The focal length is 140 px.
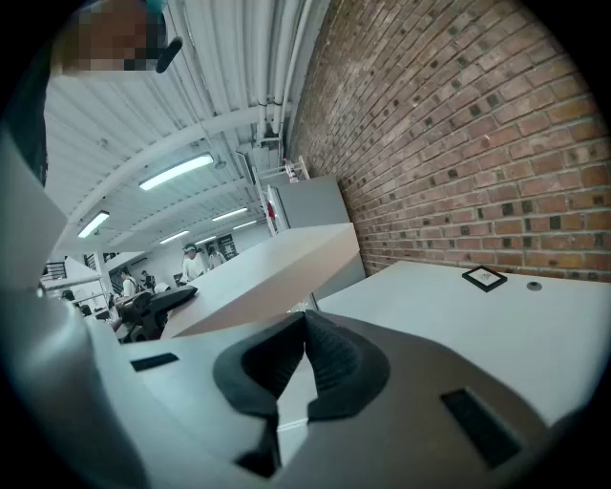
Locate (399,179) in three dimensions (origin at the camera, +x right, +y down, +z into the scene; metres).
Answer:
(0.506, -0.336, 0.653)

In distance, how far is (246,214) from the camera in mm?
3636

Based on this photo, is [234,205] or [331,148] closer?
[331,148]

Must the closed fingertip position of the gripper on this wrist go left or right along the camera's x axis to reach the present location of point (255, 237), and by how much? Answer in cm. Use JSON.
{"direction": "left", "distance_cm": 128.5}

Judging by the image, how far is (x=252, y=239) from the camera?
366.0 centimetres

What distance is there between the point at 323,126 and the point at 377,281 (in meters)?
1.314

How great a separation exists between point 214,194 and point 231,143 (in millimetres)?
1585

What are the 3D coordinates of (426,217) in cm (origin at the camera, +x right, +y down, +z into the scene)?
(59.9, -12.2, 58.2)

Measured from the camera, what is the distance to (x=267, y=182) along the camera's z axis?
160.0cm

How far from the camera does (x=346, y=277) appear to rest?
113.1cm

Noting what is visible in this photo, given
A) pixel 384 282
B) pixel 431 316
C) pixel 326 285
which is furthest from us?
pixel 326 285

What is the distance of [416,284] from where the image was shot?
52.7 cm

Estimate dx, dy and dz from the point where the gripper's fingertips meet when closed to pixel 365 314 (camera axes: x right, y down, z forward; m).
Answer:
(0.236, 0.223, 0.383)

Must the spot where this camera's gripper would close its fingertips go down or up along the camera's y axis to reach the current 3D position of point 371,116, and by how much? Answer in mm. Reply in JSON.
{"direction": "up", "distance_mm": 763}

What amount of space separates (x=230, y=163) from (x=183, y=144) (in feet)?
4.113

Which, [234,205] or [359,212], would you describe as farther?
[234,205]

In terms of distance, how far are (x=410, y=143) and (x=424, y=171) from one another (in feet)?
0.479

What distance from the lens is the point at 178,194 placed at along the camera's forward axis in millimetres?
2639

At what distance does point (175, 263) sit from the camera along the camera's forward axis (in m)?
3.311

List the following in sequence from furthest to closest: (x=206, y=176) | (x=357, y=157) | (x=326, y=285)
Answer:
(x=206, y=176)
(x=326, y=285)
(x=357, y=157)

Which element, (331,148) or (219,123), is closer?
(331,148)

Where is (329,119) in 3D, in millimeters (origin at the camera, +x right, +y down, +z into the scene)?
(205, -993, 957)

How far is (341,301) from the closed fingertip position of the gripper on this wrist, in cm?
62.0

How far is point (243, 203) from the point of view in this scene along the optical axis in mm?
3612

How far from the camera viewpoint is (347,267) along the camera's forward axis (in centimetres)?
113.3

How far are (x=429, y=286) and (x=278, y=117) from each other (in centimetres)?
202.6

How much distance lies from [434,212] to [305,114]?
5.020ft
